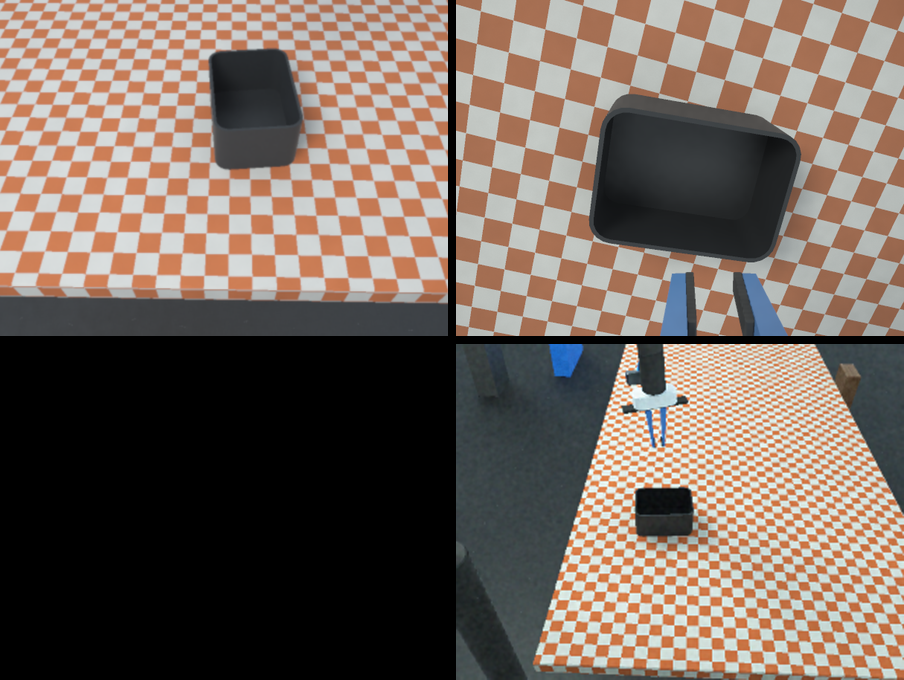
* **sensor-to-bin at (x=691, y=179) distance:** 12.1 inches
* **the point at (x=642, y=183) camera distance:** 12.1 inches
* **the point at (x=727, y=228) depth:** 12.0 inches
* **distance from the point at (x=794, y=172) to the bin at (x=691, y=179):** 3.5 inches
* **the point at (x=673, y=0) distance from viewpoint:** 10.6 inches
